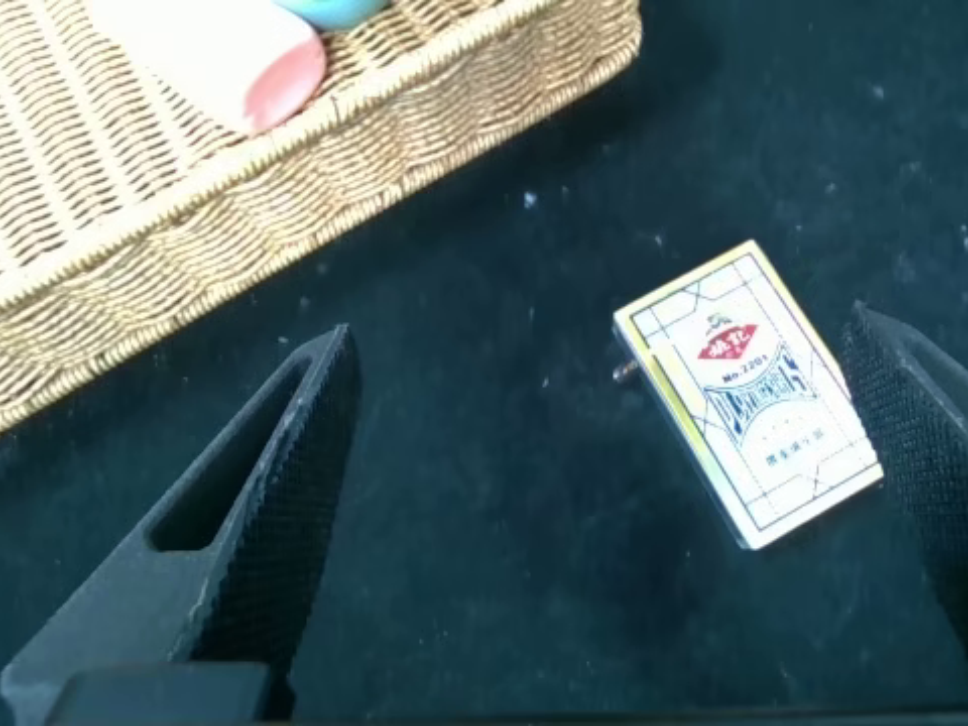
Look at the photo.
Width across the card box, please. around 61 millimetres
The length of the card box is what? around 96 millimetres
